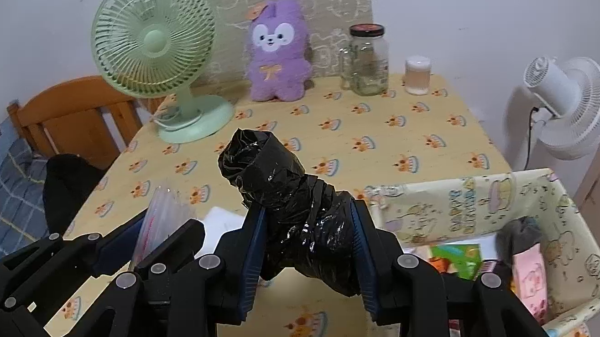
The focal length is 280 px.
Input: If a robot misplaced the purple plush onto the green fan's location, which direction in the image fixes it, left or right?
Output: Right
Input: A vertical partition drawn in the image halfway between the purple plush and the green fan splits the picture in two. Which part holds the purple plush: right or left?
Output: Right
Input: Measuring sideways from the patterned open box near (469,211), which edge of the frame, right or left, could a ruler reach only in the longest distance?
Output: Left
